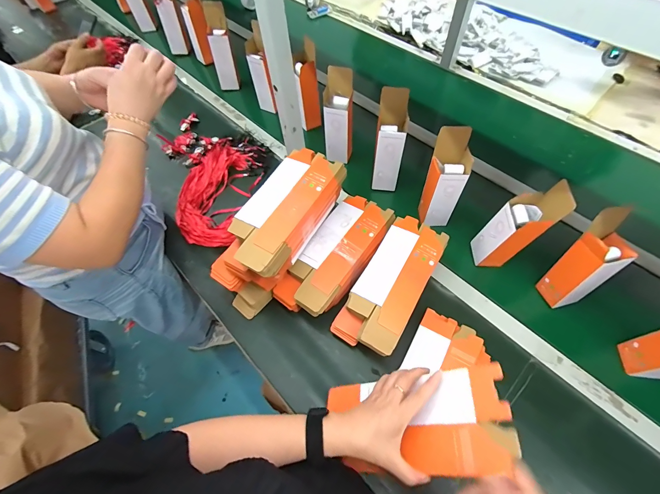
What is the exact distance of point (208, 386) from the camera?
1.313 m

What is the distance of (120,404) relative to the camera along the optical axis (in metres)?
1.292

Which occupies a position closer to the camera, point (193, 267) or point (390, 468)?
point (390, 468)

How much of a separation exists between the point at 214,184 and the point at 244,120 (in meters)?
0.291

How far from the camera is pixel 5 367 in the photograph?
2.766 ft

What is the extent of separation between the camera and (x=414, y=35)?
4.010 ft

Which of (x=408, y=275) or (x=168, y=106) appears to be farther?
(x=168, y=106)

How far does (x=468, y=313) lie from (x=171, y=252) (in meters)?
0.690

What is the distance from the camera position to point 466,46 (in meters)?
1.149

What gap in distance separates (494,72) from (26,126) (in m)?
1.258

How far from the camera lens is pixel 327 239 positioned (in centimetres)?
66.1

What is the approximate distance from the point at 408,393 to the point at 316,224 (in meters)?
0.355

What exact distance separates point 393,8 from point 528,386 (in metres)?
1.477

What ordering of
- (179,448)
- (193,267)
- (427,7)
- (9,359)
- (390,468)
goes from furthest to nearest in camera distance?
(427,7)
(9,359)
(193,267)
(390,468)
(179,448)

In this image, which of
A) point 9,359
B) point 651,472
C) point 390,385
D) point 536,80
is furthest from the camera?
point 536,80

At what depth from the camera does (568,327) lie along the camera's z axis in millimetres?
723

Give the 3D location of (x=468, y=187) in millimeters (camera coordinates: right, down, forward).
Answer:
(395, -170, 897)

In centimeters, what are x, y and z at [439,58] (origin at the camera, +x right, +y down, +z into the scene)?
(40.1, -69.3, 116.0)

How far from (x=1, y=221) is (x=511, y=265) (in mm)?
958

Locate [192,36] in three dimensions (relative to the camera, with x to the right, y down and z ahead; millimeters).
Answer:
(-517, -791, 1182)

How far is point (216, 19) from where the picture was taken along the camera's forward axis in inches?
39.24

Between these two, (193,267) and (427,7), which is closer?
(193,267)

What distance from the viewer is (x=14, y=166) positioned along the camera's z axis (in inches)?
17.14
